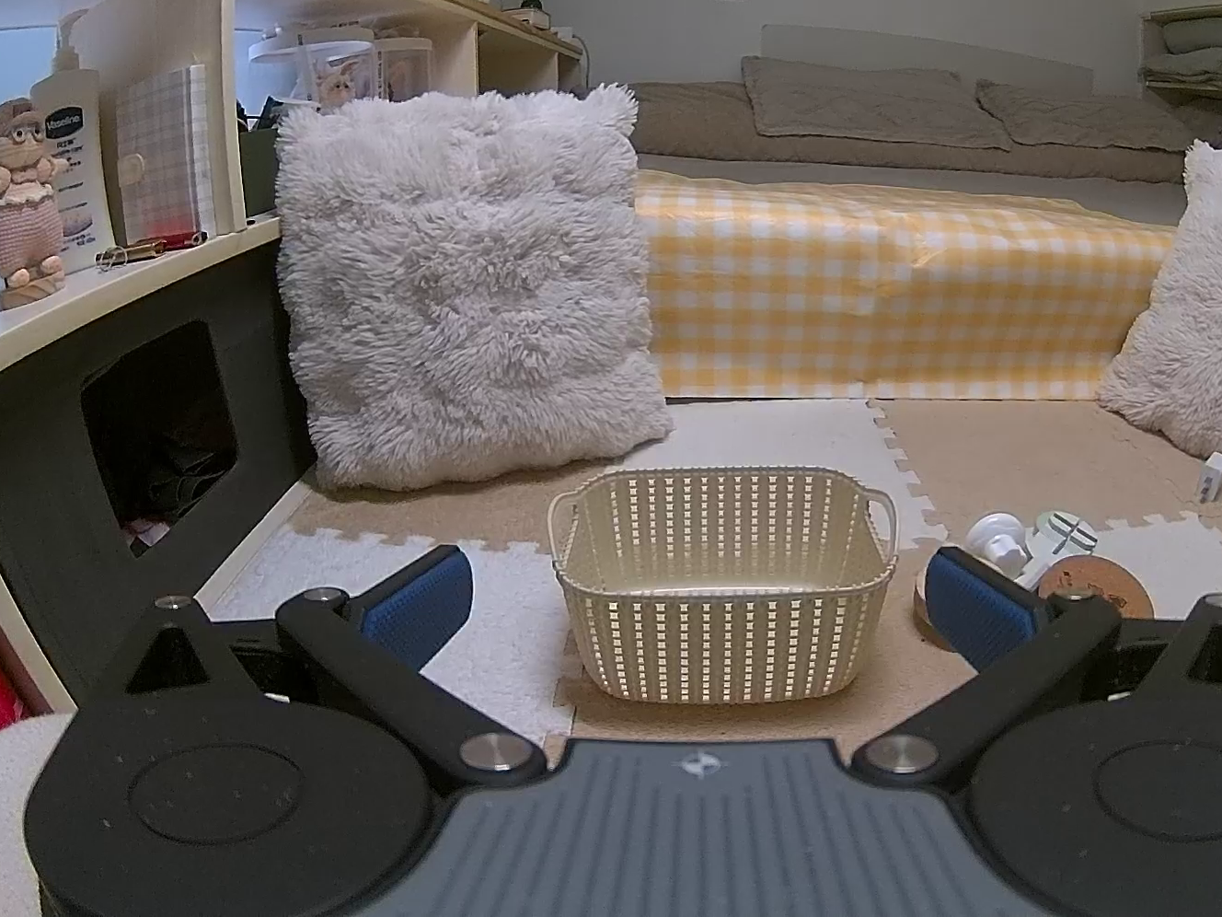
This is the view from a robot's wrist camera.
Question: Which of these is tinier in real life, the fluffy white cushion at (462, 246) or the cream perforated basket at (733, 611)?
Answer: The cream perforated basket.

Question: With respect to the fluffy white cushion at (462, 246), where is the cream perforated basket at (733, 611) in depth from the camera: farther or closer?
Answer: Closer.

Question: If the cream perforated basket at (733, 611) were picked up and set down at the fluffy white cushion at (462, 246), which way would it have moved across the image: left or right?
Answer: Left.

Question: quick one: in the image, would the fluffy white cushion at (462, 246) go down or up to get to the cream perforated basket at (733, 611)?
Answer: Down.

